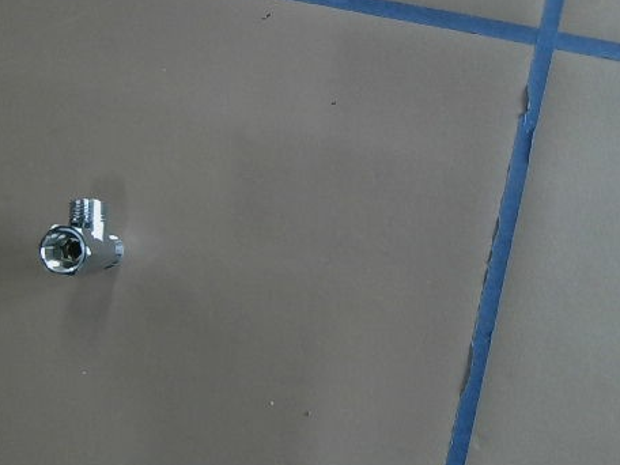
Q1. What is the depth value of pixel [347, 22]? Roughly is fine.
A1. Relative to the camera, pixel [347, 22] sits at a depth of 14 inches.

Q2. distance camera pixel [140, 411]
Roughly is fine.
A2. Pixel [140, 411] is at a depth of 14 inches.

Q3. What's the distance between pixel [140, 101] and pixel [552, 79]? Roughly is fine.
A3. Measured point to point, pixel [140, 101] and pixel [552, 79] are 9 inches apart.

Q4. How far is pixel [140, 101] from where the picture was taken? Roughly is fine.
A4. The camera sees pixel [140, 101] at a depth of 15 inches.

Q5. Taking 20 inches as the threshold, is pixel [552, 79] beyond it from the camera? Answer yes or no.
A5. No

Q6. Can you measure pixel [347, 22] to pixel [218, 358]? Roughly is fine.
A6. In the real scene, pixel [347, 22] and pixel [218, 358] are separated by 8 inches, point to point.

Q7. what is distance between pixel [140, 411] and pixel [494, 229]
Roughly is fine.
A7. The direct distance between pixel [140, 411] and pixel [494, 229] works out to 9 inches.

